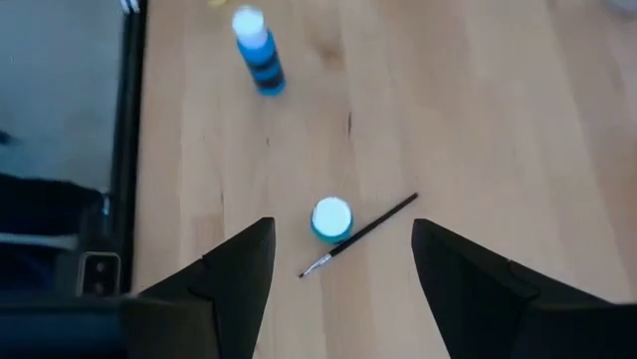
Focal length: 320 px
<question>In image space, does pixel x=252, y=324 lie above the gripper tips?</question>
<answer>No.</answer>
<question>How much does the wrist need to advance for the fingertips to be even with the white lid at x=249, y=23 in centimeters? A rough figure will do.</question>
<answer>20 cm.</answer>
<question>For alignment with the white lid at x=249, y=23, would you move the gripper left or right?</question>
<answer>Left.</answer>
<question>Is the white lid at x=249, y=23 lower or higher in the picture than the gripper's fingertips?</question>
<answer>Higher.</answer>
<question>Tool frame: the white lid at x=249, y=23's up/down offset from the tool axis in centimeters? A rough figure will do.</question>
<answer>Up by 8 cm.</answer>
